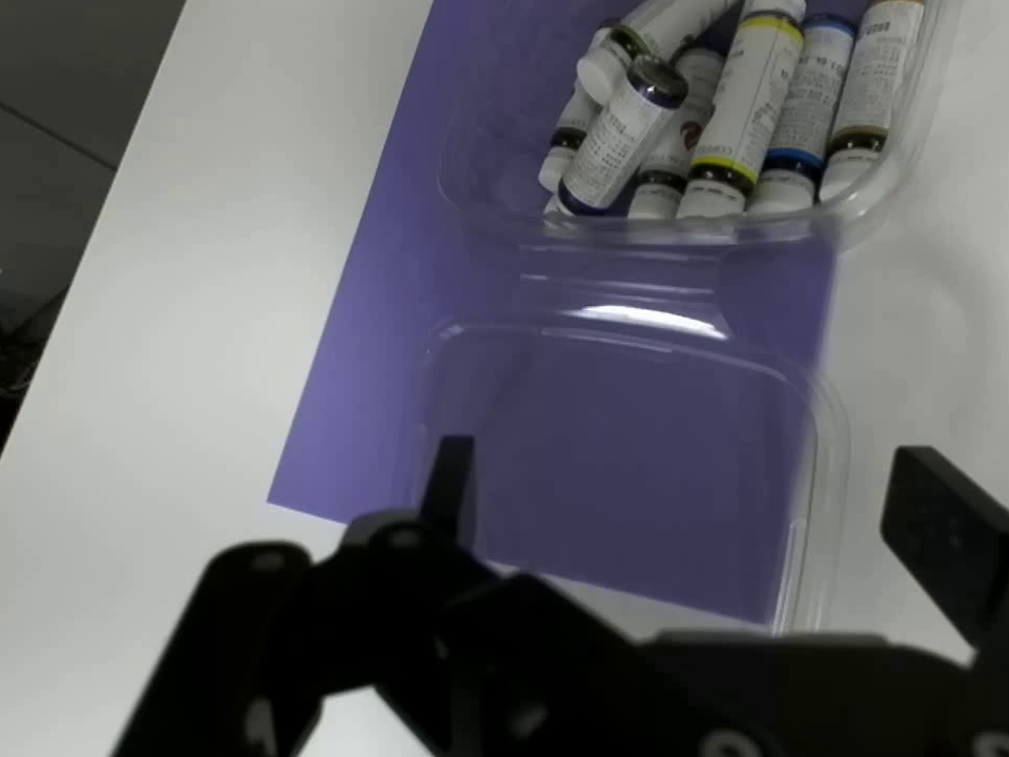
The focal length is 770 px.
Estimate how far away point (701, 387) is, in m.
0.289
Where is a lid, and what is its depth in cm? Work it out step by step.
Position in the image: (656, 461)
Edge pixels: (598, 601), (654, 310)
Size in pixels = sqrt((654 - 598)**2 + (601 - 310)**2) = 296 px
Physical size ~ 11.5 cm
Depth = focal length * physical size / size in pixels = 770 * 11.5 / 296 = 29.9 cm
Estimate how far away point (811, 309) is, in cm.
27.6
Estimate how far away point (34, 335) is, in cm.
224.7
